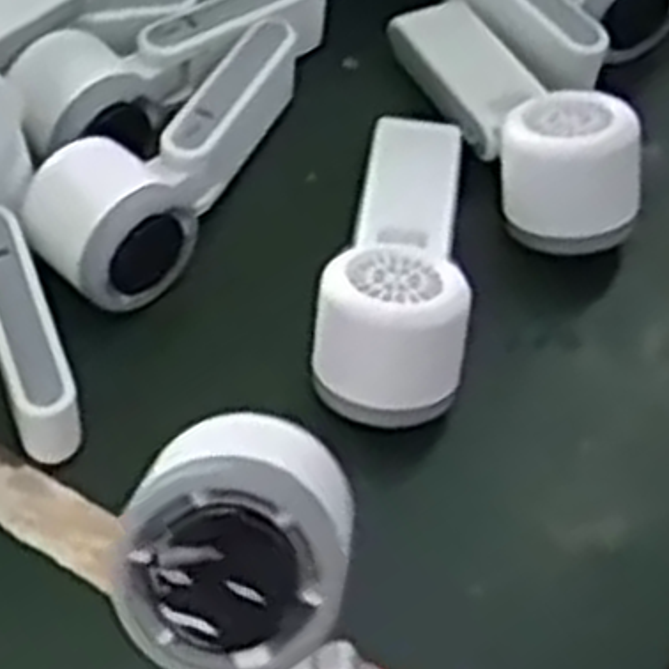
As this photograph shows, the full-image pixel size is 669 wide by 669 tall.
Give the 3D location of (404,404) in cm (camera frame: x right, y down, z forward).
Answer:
(2.7, 2.7, 54.8)

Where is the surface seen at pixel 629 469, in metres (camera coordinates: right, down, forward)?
(0.116, 0.053, 0.562)

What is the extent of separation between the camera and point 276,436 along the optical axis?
38.4cm

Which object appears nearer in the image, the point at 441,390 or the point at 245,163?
the point at 441,390

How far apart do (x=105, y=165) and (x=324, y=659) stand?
0.920ft

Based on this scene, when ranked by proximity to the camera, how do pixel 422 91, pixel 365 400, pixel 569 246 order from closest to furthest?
1. pixel 365 400
2. pixel 569 246
3. pixel 422 91

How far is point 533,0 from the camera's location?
68.0 centimetres

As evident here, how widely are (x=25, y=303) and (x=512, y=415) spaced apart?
0.20 m

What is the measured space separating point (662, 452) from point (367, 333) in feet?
0.43

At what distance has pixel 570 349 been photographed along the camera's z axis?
1.991 feet

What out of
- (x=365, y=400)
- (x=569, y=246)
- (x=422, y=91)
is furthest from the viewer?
(x=422, y=91)

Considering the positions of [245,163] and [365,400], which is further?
[245,163]

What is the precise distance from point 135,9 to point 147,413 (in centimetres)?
19.6

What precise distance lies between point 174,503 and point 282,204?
313mm

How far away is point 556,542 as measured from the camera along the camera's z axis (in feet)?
1.85

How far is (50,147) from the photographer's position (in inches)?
23.78

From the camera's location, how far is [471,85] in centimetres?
66.3

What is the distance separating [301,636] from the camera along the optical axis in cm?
35.3

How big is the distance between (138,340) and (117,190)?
0.06 meters

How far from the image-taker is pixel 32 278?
1.822ft

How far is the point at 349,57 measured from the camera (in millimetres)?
707

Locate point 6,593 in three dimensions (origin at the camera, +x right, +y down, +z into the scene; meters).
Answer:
(-0.122, 0.096, 0.524)
